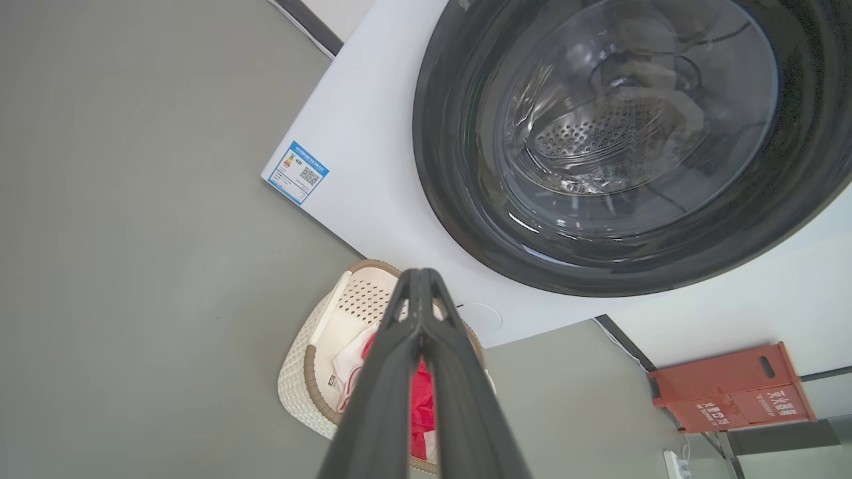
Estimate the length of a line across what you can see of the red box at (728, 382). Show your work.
Physical size ≈ 28.2 cm
Opposite edges: (722, 354), (738, 428)
Size in the image = √((738 - 722)² + (428 - 354)²) = 76 px
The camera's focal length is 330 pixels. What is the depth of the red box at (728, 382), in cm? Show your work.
Depth = focal length × physical size / size in the image = 330 × 28.2 / 76 = 122.4 cm
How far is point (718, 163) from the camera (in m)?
0.39
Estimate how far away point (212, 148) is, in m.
0.56
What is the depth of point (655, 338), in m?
1.33
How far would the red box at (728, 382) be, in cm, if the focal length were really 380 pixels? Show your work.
Depth = focal length × physical size / size in the image = 380 × 28.2 / 76 = 141.0 cm
